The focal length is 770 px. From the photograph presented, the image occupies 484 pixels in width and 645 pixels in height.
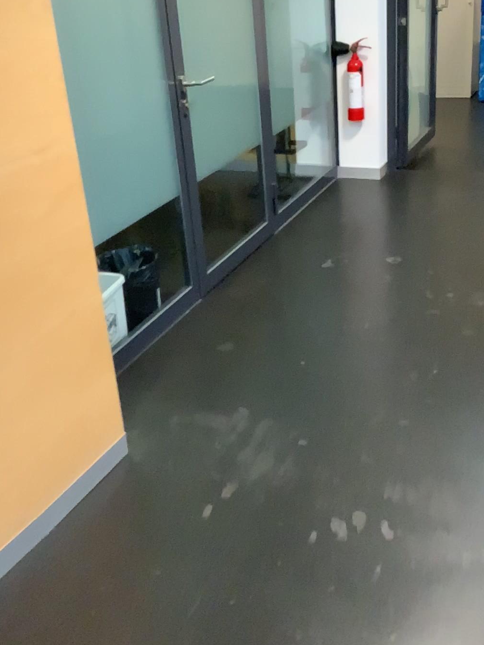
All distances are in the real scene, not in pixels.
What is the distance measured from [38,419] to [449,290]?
2074 mm

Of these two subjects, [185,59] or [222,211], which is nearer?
[185,59]

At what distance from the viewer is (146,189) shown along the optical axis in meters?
3.17

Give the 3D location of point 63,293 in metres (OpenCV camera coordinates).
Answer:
(-0.50, -0.08, 2.20)

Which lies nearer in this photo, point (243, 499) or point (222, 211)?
point (243, 499)

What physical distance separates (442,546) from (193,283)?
72.2 inches

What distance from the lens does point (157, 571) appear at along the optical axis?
2065 mm

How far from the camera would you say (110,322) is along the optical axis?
10.4 ft

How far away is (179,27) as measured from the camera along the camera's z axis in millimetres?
3202

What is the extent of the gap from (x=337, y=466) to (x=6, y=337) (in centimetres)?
108

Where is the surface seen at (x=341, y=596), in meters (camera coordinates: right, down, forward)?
(0.25, 0.67, 1.94)

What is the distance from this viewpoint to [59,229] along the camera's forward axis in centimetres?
214

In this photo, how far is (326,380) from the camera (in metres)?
2.90

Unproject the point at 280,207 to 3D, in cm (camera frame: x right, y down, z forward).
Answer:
(23, -69, 455)

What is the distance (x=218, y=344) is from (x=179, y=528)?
3.66ft

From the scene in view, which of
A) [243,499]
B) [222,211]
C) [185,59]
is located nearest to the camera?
[243,499]

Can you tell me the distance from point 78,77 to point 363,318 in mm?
1528

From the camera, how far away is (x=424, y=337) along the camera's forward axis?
3.13 meters

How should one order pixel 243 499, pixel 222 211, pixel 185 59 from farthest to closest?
pixel 222 211 → pixel 185 59 → pixel 243 499

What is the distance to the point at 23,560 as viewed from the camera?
214 cm

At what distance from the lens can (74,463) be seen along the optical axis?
2361mm

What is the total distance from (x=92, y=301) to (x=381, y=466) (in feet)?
3.35
